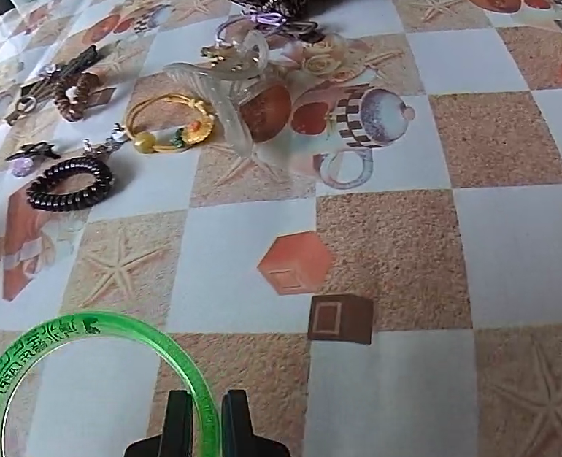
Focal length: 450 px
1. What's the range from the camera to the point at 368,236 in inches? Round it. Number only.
8
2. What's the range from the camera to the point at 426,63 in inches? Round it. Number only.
10
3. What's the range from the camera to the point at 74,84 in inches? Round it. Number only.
13
